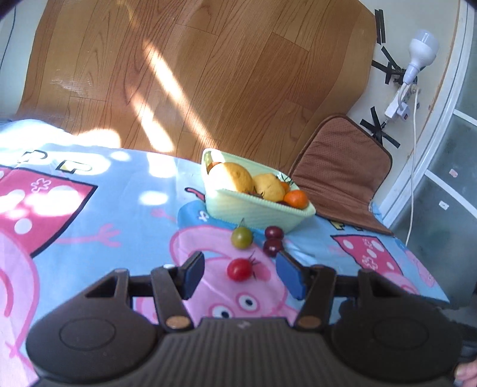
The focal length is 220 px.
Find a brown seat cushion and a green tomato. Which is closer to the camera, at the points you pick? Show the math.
Brown seat cushion: pixel (339, 173), depth ≈ 58.8 cm
Green tomato: pixel (242, 237), depth ≈ 25.6 cm
Depths: 25.6 < 58.8
Answer: green tomato
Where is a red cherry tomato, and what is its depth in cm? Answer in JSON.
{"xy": [239, 269], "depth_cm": 21.3}
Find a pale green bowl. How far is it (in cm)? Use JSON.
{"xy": [256, 214], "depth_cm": 29.6}
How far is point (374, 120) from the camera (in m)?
0.536
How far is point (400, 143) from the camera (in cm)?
61.8
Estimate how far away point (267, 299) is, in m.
0.213
